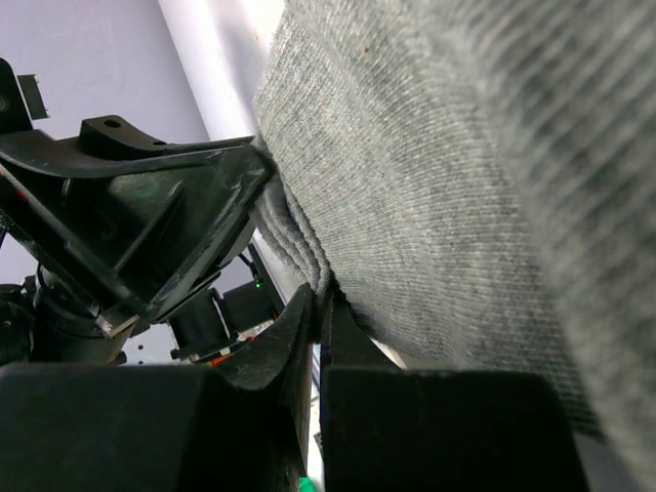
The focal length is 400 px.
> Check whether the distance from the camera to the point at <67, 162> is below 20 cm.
Yep
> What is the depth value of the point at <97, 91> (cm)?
60.8 cm
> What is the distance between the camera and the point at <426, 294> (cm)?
9.2 cm
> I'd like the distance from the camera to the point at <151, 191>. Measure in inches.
6.1 in
